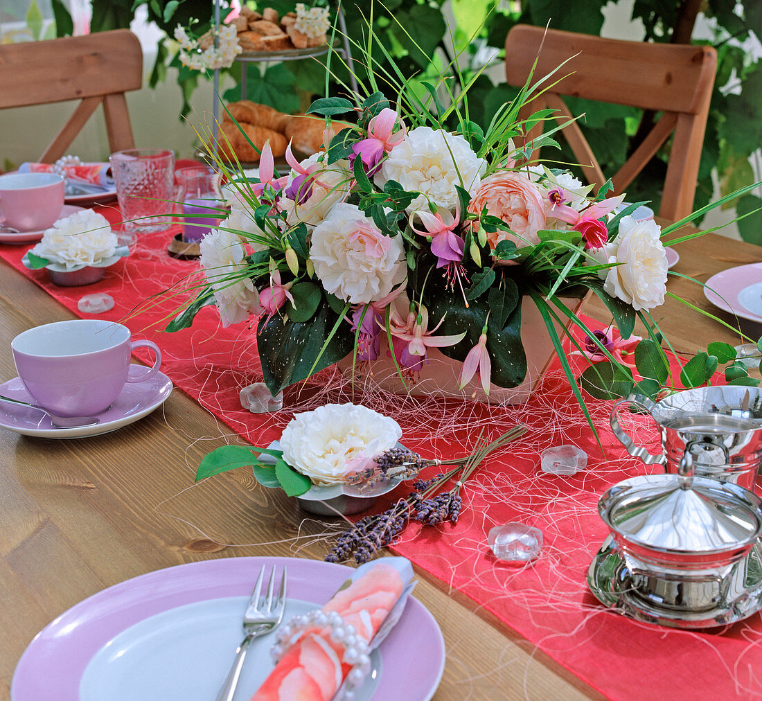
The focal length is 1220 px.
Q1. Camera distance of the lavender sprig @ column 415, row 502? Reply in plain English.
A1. The lavender sprig @ column 415, row 502 lies at roughly 36.1 in from the camera.

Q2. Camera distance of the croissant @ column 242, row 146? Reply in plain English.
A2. The croissant @ column 242, row 146 lies at roughly 67.6 in from the camera.

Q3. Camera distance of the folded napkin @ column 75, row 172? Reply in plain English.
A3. The folded napkin @ column 75, row 172 lies at roughly 68.0 in from the camera.

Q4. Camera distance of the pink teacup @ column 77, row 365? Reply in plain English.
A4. The pink teacup @ column 77, row 365 lies at roughly 39.2 in from the camera.

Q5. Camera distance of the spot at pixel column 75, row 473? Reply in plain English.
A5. The spot at pixel column 75, row 473 lies at roughly 38.4 in from the camera.

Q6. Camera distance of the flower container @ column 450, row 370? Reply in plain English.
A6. The flower container @ column 450, row 370 lies at roughly 42.0 in from the camera.

